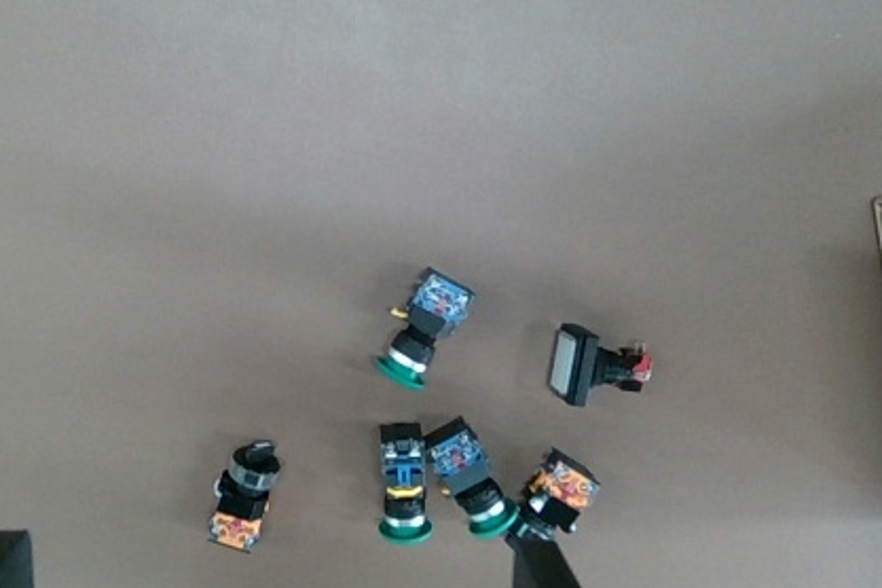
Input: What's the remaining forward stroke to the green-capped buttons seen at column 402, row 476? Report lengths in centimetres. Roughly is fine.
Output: Along where the gripper points, the separation between its tips and the green-capped buttons seen at column 402, row 476 is 38 cm.
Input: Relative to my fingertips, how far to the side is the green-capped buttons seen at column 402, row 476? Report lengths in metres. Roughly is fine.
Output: To line the gripper up with the green-capped buttons seen at column 402, row 476, it needs to move 0.06 m to the right.
